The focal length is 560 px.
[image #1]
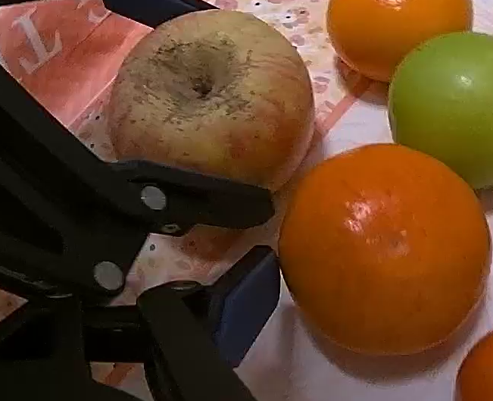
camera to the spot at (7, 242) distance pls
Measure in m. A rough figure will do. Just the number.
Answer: 0.12
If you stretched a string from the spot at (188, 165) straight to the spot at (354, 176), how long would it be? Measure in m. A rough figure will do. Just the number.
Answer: 0.05
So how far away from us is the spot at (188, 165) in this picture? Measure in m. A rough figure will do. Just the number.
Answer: 0.17
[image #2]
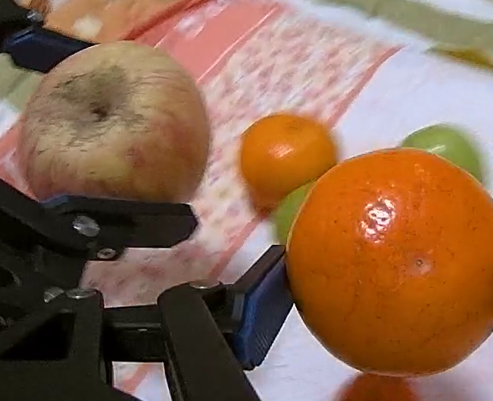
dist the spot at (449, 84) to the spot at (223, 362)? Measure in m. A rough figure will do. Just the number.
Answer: 0.33
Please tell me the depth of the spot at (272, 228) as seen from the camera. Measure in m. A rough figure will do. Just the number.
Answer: 0.32
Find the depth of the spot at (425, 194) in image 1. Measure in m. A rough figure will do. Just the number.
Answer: 0.14
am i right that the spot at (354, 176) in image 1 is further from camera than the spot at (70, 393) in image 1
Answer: yes
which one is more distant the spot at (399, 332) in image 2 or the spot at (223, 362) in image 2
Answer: spot at (399, 332) in image 2
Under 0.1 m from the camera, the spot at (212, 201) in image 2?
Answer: no
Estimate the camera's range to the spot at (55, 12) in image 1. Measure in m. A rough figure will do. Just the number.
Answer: 0.26
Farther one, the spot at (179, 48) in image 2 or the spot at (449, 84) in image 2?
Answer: spot at (179, 48) in image 2
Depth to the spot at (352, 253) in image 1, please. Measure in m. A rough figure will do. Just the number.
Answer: 0.14
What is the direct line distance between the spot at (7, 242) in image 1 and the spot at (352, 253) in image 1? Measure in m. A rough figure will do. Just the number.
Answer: 0.08
